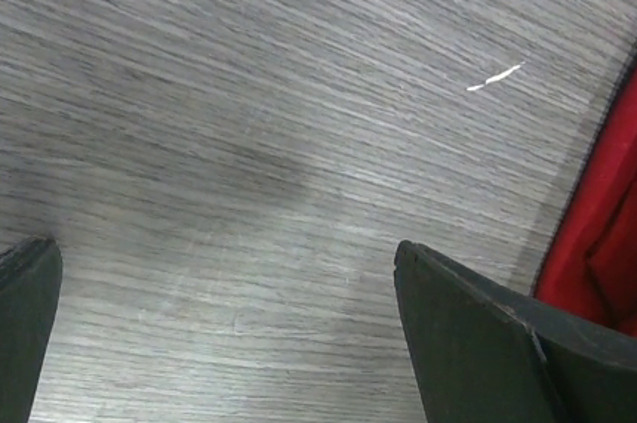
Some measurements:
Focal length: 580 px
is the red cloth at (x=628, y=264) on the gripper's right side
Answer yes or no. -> Yes
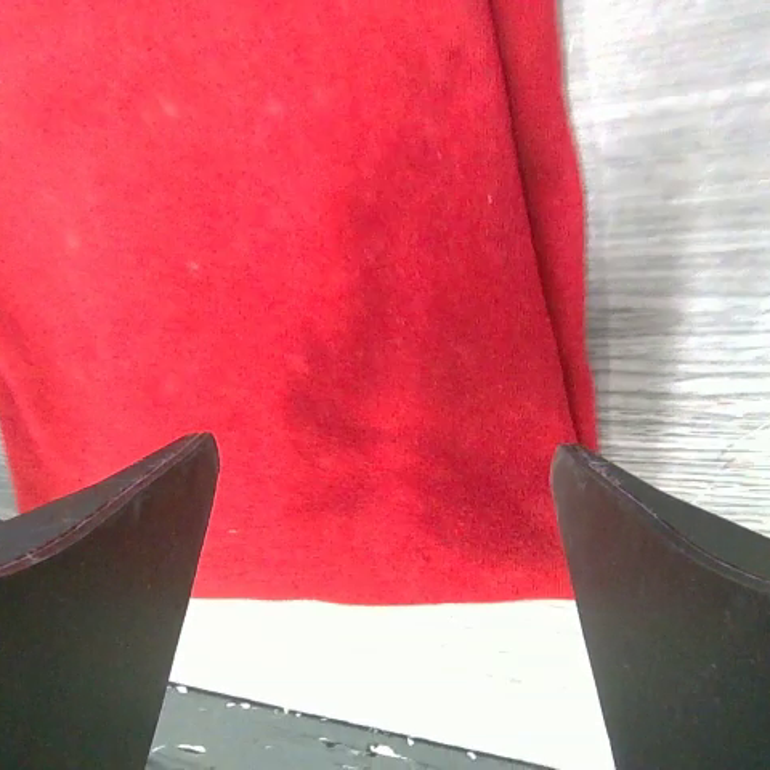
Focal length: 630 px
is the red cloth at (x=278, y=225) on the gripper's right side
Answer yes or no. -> No
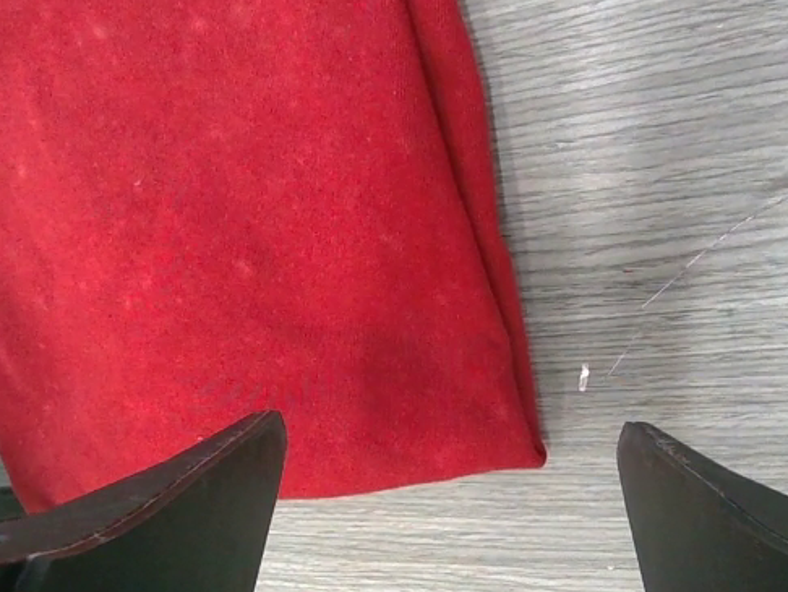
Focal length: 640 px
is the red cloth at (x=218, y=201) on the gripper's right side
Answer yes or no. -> No
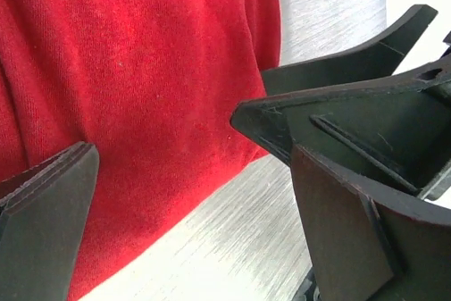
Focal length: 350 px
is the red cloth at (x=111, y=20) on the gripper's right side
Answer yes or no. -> No
